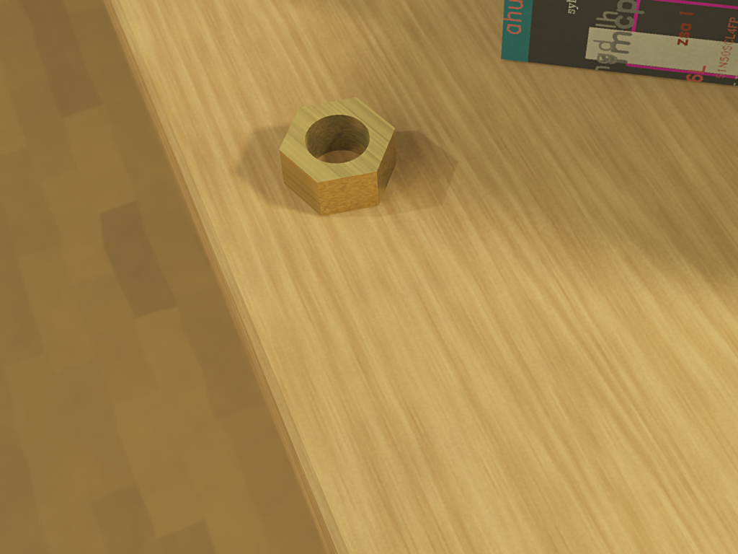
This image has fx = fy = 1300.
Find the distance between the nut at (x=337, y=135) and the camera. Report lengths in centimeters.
Estimated at 33cm.

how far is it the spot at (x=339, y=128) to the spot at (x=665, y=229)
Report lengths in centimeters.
Looks like 9cm.

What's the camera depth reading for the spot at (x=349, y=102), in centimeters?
I'd say 33cm.

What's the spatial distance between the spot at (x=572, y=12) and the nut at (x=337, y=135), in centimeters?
roughly 7cm

